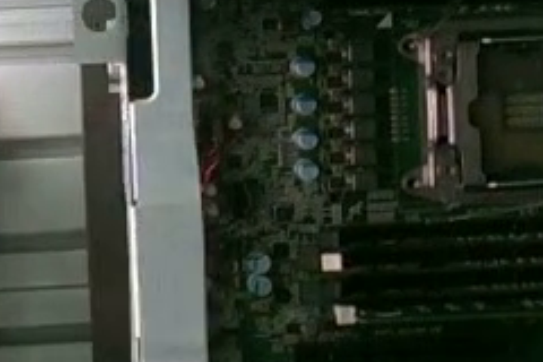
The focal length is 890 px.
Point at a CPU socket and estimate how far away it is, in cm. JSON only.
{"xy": [526, 96], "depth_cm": 36.1}
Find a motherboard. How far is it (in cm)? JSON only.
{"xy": [526, 152], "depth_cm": 36.1}
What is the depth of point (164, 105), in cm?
22.5
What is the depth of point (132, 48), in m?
0.23
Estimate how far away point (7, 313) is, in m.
0.38
